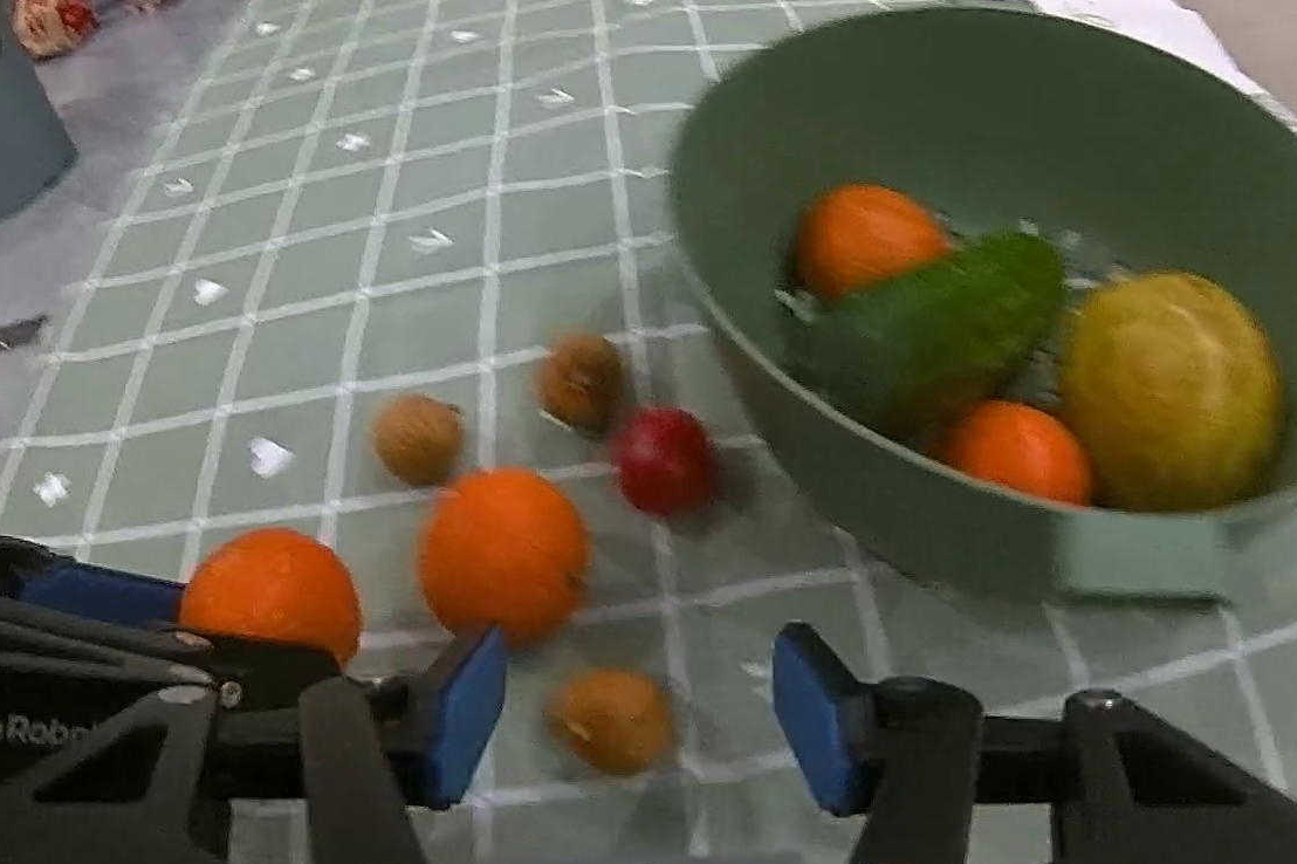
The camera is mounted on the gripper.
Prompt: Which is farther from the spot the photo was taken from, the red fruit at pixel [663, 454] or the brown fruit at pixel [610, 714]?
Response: The red fruit

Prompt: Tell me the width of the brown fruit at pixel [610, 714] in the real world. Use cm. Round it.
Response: 3cm

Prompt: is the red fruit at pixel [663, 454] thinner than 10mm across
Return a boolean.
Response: False

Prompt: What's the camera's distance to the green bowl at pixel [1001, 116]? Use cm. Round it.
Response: 27cm

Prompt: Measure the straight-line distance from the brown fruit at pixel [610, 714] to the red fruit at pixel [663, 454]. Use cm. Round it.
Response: 7cm

